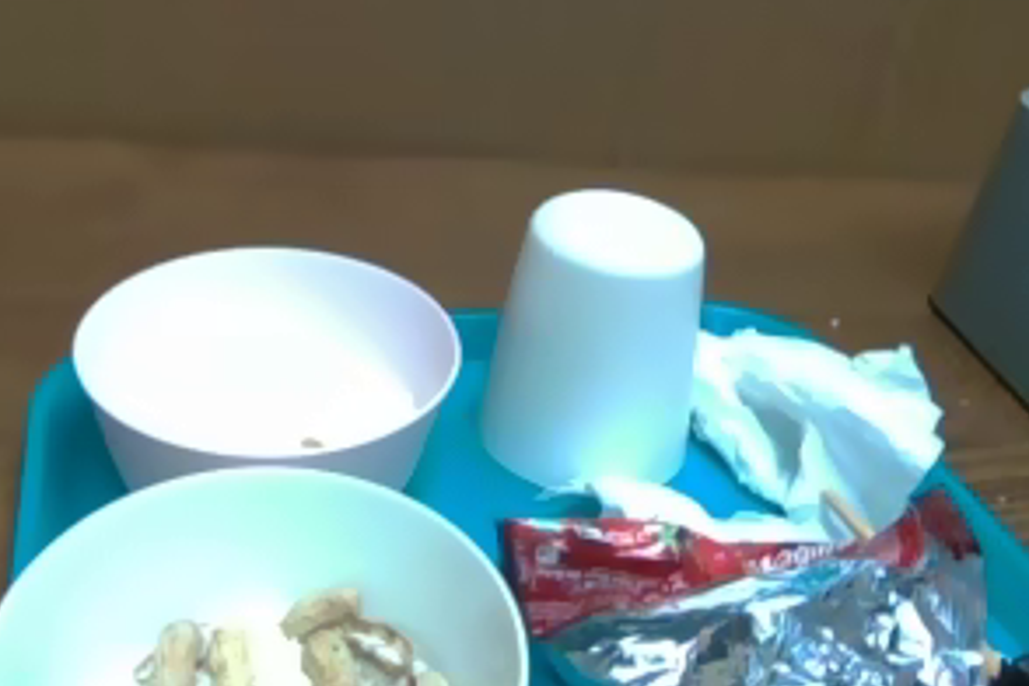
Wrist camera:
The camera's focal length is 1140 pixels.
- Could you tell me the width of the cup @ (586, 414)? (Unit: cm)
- Measured across, the cup @ (586, 414) comes to 6.4 centimetres.
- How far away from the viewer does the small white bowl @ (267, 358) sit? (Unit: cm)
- The small white bowl @ (267, 358) is at a depth of 40.2 centimetres.
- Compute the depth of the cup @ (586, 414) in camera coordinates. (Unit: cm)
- Relative to the camera, the cup @ (586, 414) sits at a depth of 36.3 centimetres.
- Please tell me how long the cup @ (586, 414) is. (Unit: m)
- At its longest, the cup @ (586, 414) measures roughly 0.096 metres.
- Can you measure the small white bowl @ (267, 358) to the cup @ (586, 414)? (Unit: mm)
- The distance from the small white bowl @ (267, 358) to the cup @ (586, 414) is 115 millimetres.
